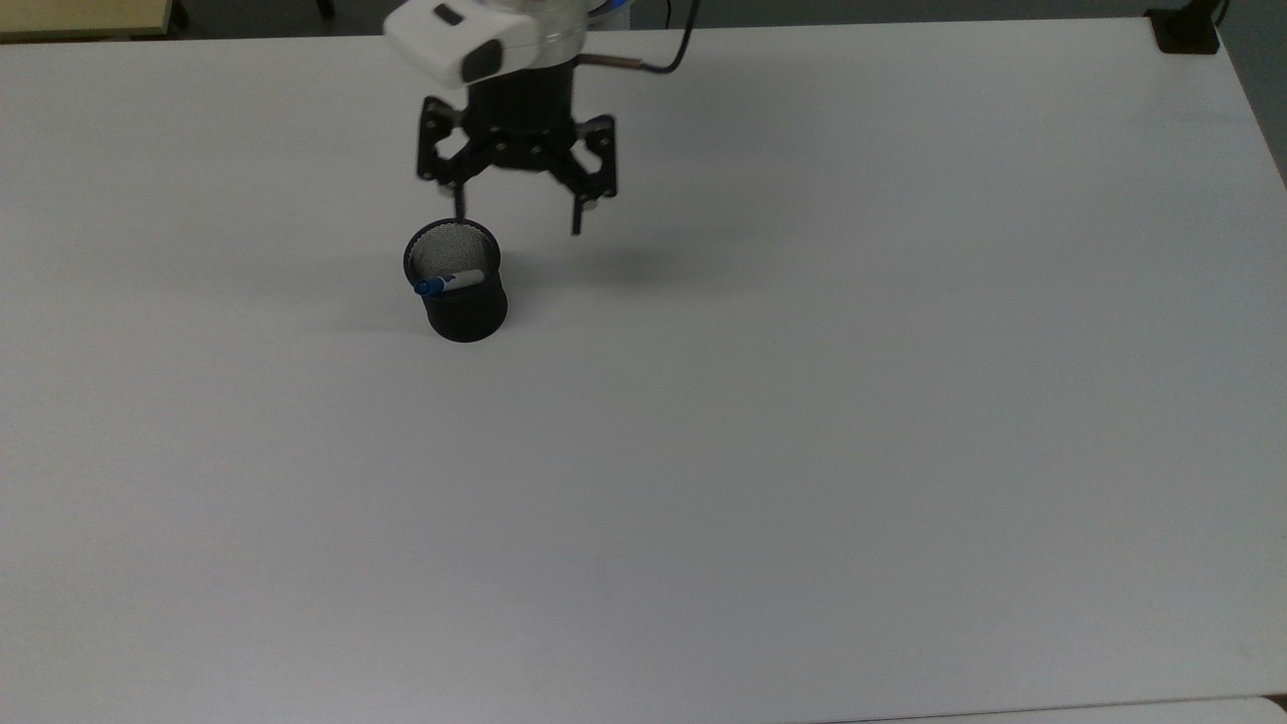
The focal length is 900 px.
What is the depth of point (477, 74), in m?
0.548
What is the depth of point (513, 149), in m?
0.660
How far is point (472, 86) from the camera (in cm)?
60.9
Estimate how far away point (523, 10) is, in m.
0.541
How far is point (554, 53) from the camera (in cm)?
57.2
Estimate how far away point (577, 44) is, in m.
0.583
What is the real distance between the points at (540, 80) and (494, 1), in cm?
6.3
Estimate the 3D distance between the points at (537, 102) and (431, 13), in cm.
8.9
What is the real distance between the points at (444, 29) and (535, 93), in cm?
7.8
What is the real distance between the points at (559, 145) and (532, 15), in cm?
12.5
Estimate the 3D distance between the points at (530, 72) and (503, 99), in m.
0.026
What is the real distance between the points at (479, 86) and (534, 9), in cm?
7.9
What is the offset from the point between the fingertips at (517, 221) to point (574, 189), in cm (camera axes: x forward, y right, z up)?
-4.1, 5.0, 1.8
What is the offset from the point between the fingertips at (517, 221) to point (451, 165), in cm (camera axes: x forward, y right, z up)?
-4.1, -4.4, 3.7
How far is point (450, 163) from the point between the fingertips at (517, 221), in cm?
7.2
